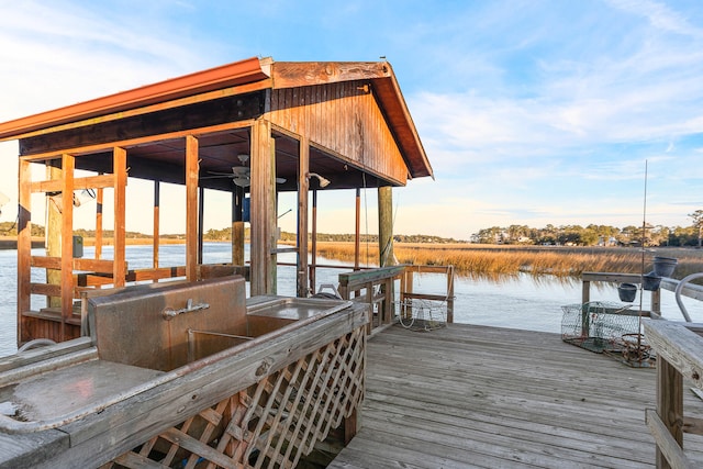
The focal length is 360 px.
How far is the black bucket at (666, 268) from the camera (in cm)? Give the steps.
Opposite edges: (652, 265), (677, 265)
Actual span ≈ 27.8 cm
Apparent span = 677 − 652 = 25 px
Depth = focal length × actual span / apparent span = 360 × 27.8 / 25 = 400.3 cm
